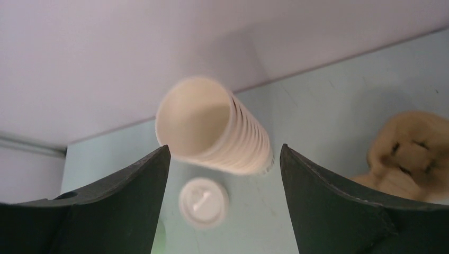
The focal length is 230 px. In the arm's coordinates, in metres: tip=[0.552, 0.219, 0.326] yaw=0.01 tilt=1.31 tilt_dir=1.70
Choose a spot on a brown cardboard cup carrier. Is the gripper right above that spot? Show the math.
Brown cardboard cup carrier: pixel (407, 153)
Where the gripper would land: (294, 195)
Gap right in the image ≈ 0.176 m
Gap up in the image ≈ 0.049 m
Image right, in the arm's axes = (cos(yaw), sin(yaw)) = (cos(0.01), sin(0.01)) = (1.000, 0.010)
Image up, in the arm's axes = (-sin(yaw), cos(yaw)) = (-0.010, 1.000)
Move = gap right × image right + gap up × image up = 0.176 × (1.000, 0.010) + 0.049 × (-0.010, 1.000) = (0.176, 0.051) m
Target = tip + move = (0.552, 0.219) + (0.176, 0.051) = (0.728, 0.270) m
Distance to move = √(0.176² + 0.051²) = 0.183 m
Lined up (within 0.02 m)? 0.183 ≥ 0.02, so no
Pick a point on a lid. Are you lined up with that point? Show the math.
Lid: pixel (204, 202)
Where the gripper would land: (294, 195)
Gap right in the image ≈ -0.163 m
Gap up in the image ≈ -0.010 m
Image right, in the arm's axes = (cos(yaw), sin(yaw)) = (cos(0.01), sin(0.01)) = (1.000, 0.010)
Image up, in the arm's axes = (-sin(yaw), cos(yaw)) = (-0.010, 1.000)
Move = gap right × image right + gap up × image up = -0.163 × (1.000, 0.010) + (-0.010) × (-0.010, 1.000) = (-0.163, -0.012) m
Target = tip + move = (0.552, 0.219) + (-0.163, -0.012) = (0.389, 0.207) m
Distance to move = √((-0.163)² + (-0.012)²) = 0.163 m
Lined up (within 0.02 m)? 0.163 ≥ 0.02, so no
